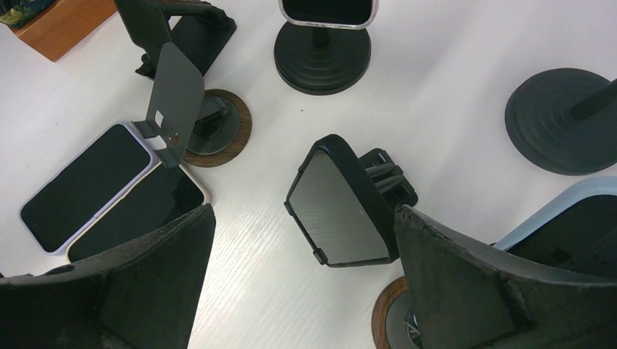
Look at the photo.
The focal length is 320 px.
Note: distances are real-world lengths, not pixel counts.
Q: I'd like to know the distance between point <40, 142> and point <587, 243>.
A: ~503 millimeters.
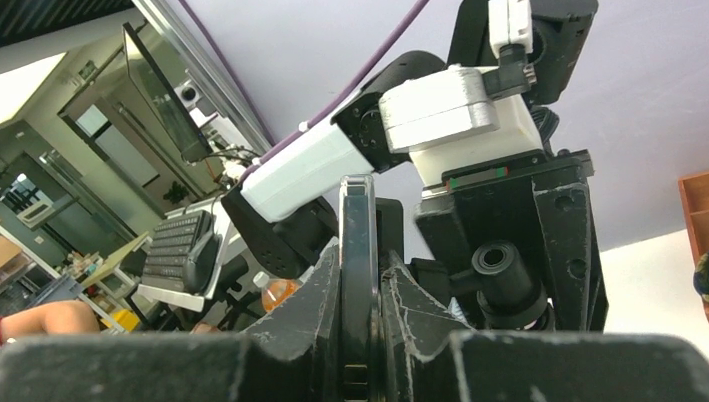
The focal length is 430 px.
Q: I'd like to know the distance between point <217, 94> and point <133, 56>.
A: ~145 millimeters.
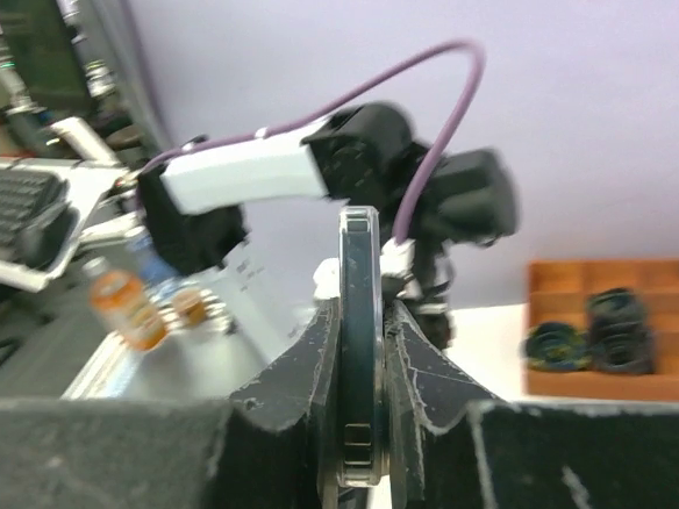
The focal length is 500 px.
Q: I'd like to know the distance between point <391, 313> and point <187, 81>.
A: ~765 millimeters.
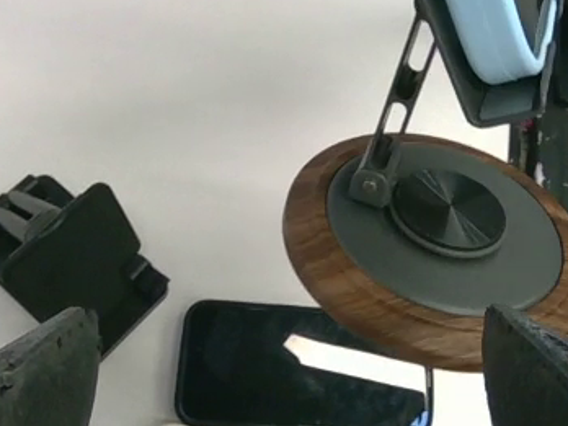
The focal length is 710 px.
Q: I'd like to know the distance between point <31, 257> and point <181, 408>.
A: ~126 millimeters.
